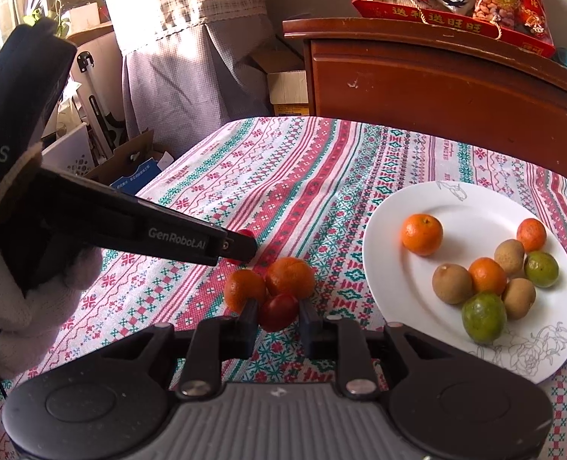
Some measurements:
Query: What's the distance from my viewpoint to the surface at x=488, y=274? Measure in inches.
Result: about 5.8 inches
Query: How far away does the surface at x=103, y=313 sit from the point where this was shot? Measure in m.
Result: about 0.186 metres
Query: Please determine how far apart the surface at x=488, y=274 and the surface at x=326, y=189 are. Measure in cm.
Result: about 17.2 centimetres
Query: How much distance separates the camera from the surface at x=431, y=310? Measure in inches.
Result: about 6.3 inches
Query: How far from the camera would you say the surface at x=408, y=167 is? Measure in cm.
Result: about 28.8 centimetres
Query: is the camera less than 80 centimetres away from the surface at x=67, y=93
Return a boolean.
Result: true
